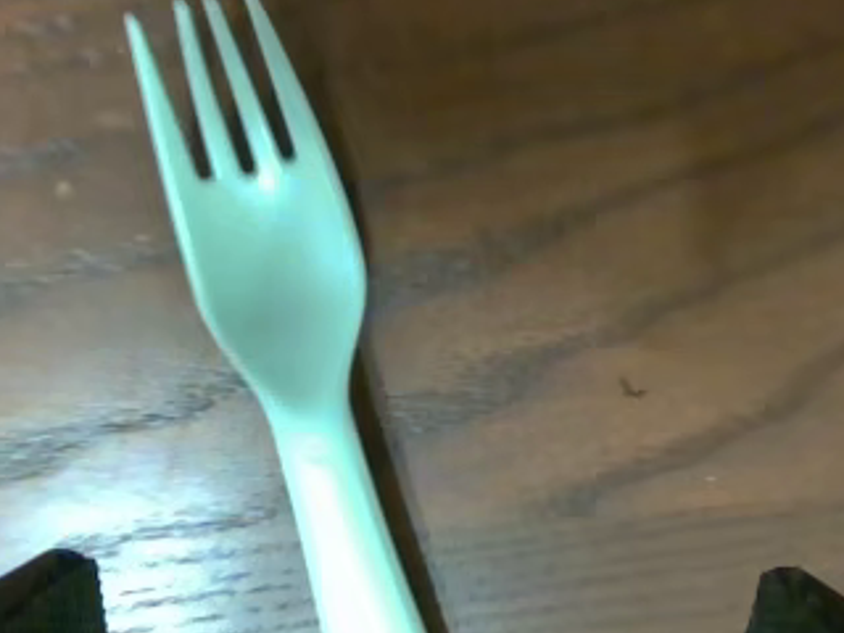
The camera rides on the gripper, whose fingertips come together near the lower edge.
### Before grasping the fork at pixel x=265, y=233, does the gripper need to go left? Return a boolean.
True

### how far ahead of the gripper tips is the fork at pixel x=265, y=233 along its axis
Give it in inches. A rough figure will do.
2 in

